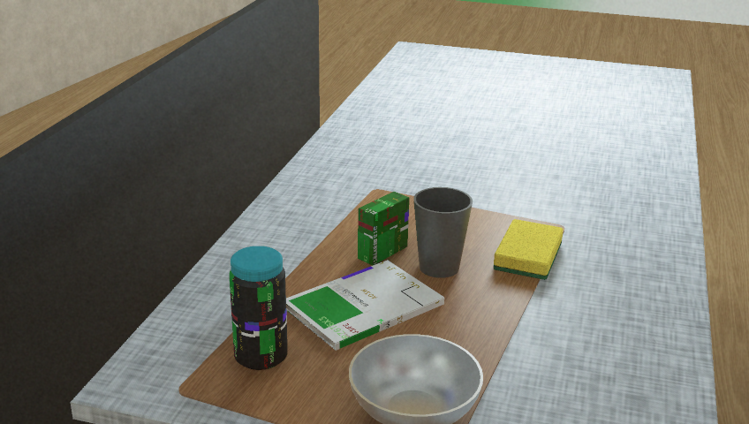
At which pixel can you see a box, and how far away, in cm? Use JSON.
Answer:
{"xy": [382, 228], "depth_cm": 126.0}

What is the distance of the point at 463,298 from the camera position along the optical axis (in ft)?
3.943

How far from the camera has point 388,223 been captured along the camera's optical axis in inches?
49.81

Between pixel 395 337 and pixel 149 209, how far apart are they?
2.235 feet

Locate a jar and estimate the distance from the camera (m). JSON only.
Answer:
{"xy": [258, 307], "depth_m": 1.011}

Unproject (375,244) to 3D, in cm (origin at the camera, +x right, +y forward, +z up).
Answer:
(0.2, 125.9, -4.4)

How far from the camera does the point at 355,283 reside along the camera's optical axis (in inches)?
47.58

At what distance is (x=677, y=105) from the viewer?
187.1 cm

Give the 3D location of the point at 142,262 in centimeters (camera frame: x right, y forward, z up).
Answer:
(-39.4, 156.5, -8.6)

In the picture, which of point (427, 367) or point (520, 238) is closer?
point (427, 367)

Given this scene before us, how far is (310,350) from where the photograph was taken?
43.03 inches

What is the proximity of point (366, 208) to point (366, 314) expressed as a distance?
6.74 inches

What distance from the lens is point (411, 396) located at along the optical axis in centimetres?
101.3

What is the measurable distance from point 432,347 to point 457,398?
67mm

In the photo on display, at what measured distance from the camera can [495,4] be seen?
5482mm

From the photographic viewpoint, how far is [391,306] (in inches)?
45.71

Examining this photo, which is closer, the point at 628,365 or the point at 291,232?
the point at 628,365

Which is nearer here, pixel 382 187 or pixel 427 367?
pixel 427 367

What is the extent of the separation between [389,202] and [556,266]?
0.821 ft
